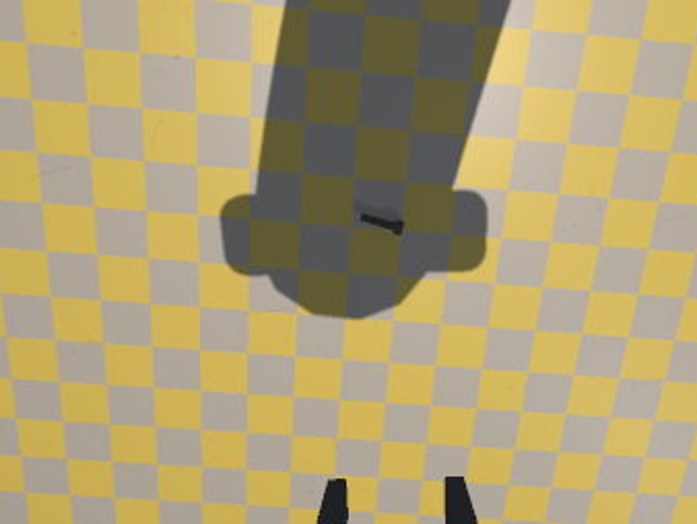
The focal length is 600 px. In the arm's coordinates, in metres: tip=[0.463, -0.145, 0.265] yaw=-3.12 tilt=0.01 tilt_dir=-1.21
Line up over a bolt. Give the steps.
Bolt: pixel (384, 223)
Going straight down, the gripper lands at: (391, 203)
Error right in the picture ≈ -0.004 m
Error up in the picture ≈ -0.012 m
Picture right, in the arm's axes = (cos(yaw), sin(yaw)) = (cos(-3.12), sin(-3.12)) = (-1.000, -0.022)
Picture up, in the arm's axes = (-sin(yaw), cos(yaw)) = (0.022, -1.000)
Move = error right × picture right + error up × picture up = -0.004 × (-1.000, -0.022) + (-0.012) × (0.022, -1.000) = (0.004, 0.012) m
New position = tip + move = (0.463, -0.145) + (0.004, 0.012) = (0.467, -0.133) m
Length of the move = √(0.004² + 0.012²) = 0.013 m
Lined up before the move (within 0.02 m)? 0.013 < 0.02, so yes
